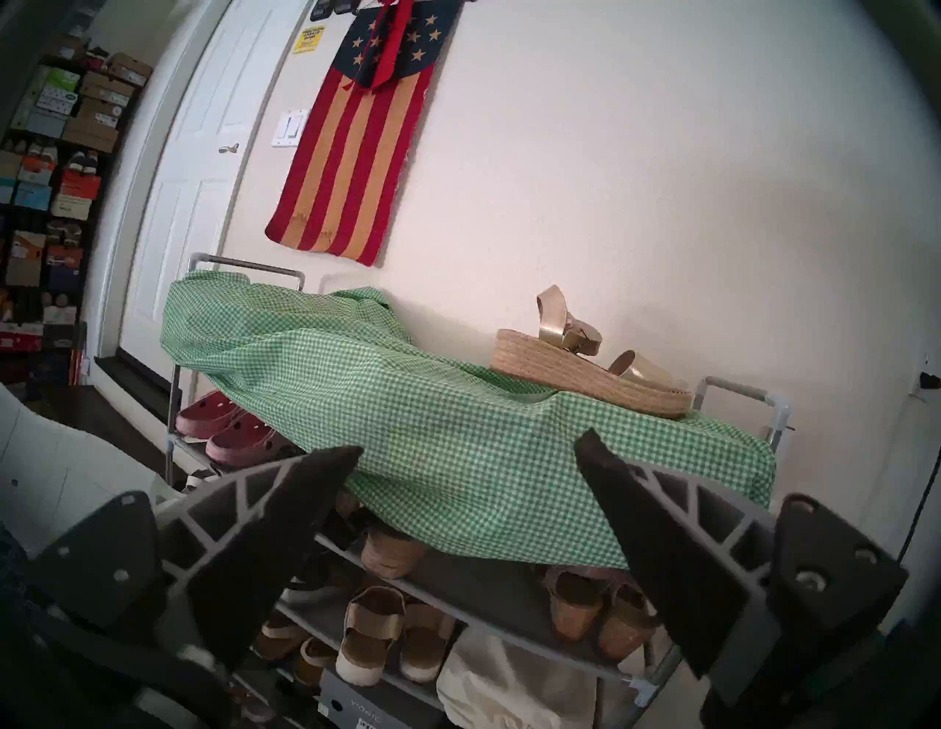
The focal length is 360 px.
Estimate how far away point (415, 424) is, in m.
0.35
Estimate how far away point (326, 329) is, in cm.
51.9
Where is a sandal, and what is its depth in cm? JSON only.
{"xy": [374, 618], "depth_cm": 48.2}
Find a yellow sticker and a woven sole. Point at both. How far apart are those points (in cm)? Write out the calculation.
Yellow sticker: pixel (308, 39), depth ≈ 90.7 cm
Woven sole: pixel (527, 358), depth ≈ 42.3 cm
Gap in the image plane ≈ 111.0 cm
Depth gap = 90.7 − 42.3 = 48.4 cm
Straight-line distance = √(gap in the image plane² + depth gap²) = √(111.0² + 48.4²) = 121.1 cm
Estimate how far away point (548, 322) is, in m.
0.41
